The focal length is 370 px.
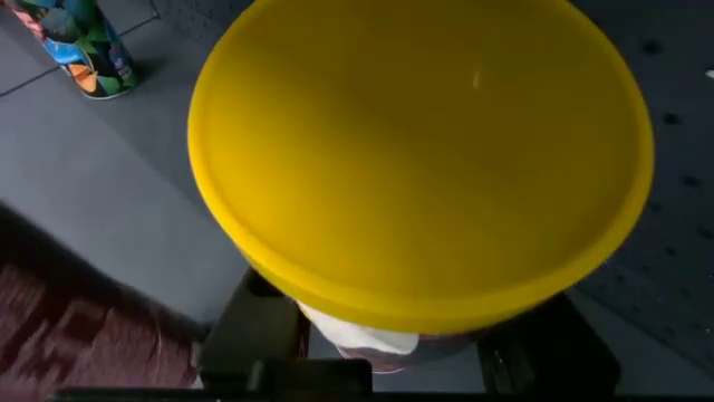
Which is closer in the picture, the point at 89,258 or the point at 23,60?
the point at 89,258

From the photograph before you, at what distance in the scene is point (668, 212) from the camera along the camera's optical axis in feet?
0.602

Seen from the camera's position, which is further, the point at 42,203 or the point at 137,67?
the point at 137,67

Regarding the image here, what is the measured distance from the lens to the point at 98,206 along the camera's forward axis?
331 mm

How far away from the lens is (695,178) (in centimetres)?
16.7

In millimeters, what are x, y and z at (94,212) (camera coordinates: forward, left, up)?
(327, 234, -8)

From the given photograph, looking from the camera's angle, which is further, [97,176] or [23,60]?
[23,60]

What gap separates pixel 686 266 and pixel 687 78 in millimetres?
108

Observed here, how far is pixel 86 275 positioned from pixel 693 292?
16.38 inches

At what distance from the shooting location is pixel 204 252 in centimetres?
30.2

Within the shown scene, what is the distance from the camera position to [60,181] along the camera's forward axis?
0.347m

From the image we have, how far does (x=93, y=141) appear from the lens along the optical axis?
0.374 m

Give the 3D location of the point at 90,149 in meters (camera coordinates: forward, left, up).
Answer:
(0.368, 0.268, 0.056)

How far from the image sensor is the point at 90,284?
0.958 feet

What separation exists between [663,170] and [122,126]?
1.476 feet

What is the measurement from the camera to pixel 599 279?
0.801ft

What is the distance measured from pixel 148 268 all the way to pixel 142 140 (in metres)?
0.149

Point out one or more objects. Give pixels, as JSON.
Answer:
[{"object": "yellow lid", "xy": [418, 145]}]
